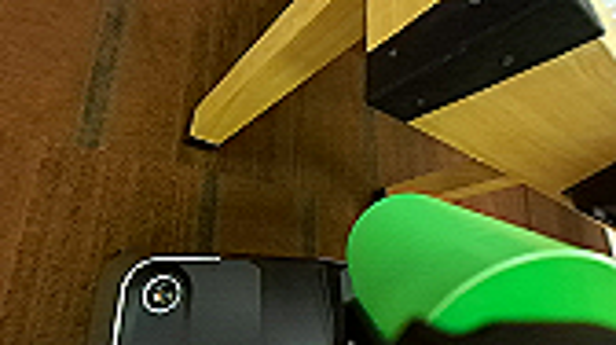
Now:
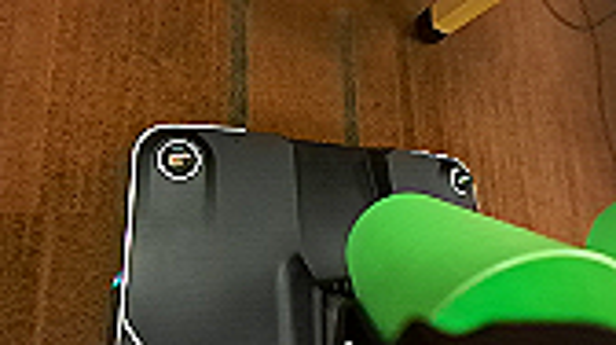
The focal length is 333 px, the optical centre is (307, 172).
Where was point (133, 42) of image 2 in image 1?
[122, 149]
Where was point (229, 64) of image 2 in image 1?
[208, 168]
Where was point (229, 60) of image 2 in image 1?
[209, 165]
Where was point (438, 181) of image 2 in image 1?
hidden
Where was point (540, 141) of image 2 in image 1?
hidden
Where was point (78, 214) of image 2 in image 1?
[46, 322]
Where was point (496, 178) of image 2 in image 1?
hidden
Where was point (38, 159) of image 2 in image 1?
[14, 266]
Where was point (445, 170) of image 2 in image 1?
hidden
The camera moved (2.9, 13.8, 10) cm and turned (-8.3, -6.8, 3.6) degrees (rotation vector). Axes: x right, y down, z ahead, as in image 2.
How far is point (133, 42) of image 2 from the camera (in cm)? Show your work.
Match in image 1: (122, 149)
Lens distortion: small
With the camera's turn undone = (122, 149) rotated by (8.3, 6.8, -3.6) degrees = (166, 113)
Parallax in y = 113 - 42 = 71 px
Pixels from centre = 113 - 172 = -59 px
Depth = (focal length * move down - pixels from centre * move ahead) / parallax = (333 * 13.8 - (-59) * 10) / 71 = (4595.4 - (-590)) / 71 = 5185.4 / 71 = 73.0 cm
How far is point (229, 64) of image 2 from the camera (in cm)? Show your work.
Match in image 1: (208, 168)
Lens distortion: small
With the camera's turn undone = (208, 168) rotated by (8.3, 6.8, -3.6) degrees = (247, 125)
Parallax in y = 125 - 64 = 61 px
Pixels from centre = 125 - 172 = -47 px
Depth = (focal length * move down - pixels from centre * move ahead) / parallax = (333 * 13.8 - (-47) * 10) / 61 = (4595.4 - (-470)) / 61 = 5065.4 / 61 = 83.0 cm
